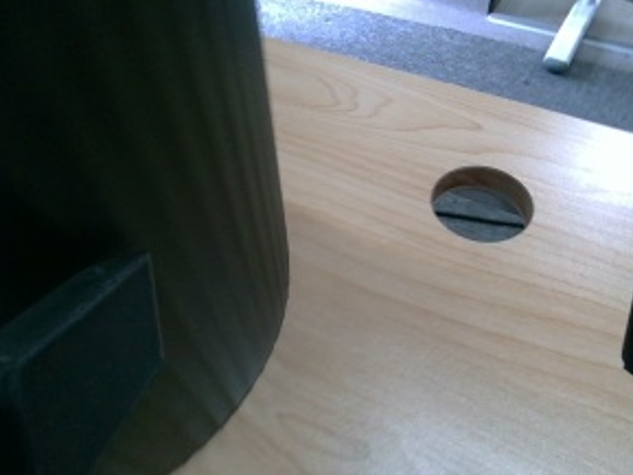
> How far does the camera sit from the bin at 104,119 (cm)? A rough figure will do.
10cm.
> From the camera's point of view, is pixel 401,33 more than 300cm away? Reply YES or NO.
NO.
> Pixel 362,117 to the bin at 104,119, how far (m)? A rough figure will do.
0.20m.
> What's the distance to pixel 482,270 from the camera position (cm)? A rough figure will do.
21cm.
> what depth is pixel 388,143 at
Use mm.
264mm.
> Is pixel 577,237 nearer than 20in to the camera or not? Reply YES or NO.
YES.
